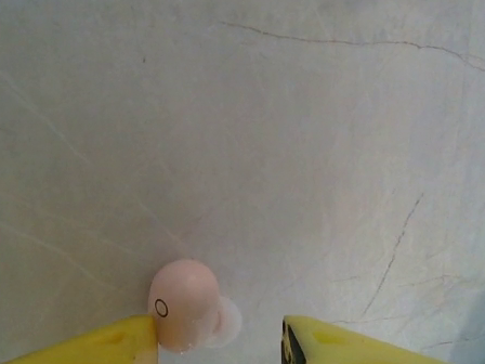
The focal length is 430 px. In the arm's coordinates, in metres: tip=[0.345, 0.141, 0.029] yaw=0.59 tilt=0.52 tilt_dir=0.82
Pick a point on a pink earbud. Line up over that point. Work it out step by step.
Pink earbud: pixel (194, 316)
Spot straight below the gripper: (207, 323)
Error right in the image: about -0.004 m
Error up in the image: about 0.004 m
Image right, in the arm's axes = (cos(yaw), sin(yaw)) = (cos(0.59), sin(0.59)) = (0.831, 0.556)
Image up, in the arm's axes = (-sin(yaw), cos(yaw)) = (-0.556, 0.831)
Move = error right * image right + error up * image up = -0.004 * (0.831, 0.556) + 0.004 * (-0.556, 0.831) = (-0.006, 0.001) m
Goal = tip + move = (0.345, 0.141) + (-0.006, 0.001) = (0.339, 0.142) m
Distance to move = sqrt((-0.006)^2 + 0.001^2) = 0.006 m
Lined up already (within 0.02 m)? 0.006 < 0.02, so yes
